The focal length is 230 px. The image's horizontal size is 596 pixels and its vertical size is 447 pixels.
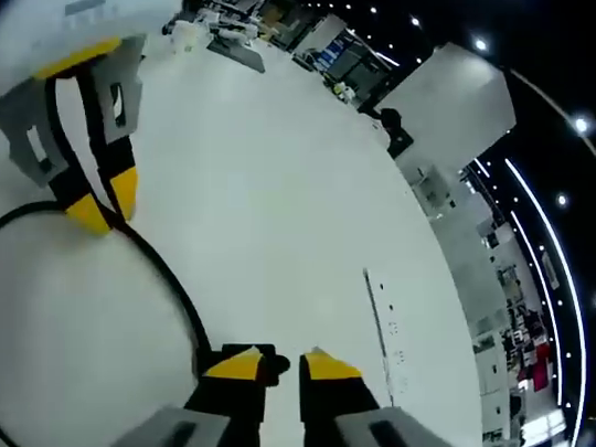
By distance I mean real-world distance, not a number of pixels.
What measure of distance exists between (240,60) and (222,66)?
0.133 meters

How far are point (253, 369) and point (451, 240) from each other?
1.042 meters

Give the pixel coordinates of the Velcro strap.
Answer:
[269, 358]

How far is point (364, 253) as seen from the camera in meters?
0.340

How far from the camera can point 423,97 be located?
93.89 inches

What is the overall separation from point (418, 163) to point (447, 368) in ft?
8.559

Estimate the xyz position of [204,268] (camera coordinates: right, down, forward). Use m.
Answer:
(-0.072, 0.035, 0.168)

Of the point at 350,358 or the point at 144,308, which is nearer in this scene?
the point at 144,308

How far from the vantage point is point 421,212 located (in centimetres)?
81.9

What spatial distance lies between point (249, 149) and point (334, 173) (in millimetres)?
190

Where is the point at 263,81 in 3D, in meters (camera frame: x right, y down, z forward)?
(-0.085, -0.384, 0.534)

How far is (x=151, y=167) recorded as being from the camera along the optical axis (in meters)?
0.184

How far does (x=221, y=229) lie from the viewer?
0.655 feet

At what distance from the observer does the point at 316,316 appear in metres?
0.213

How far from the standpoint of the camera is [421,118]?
95.55 inches

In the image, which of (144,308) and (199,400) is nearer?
(199,400)

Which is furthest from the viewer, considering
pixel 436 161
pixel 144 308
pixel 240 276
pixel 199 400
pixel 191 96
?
pixel 436 161

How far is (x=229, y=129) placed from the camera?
0.298m
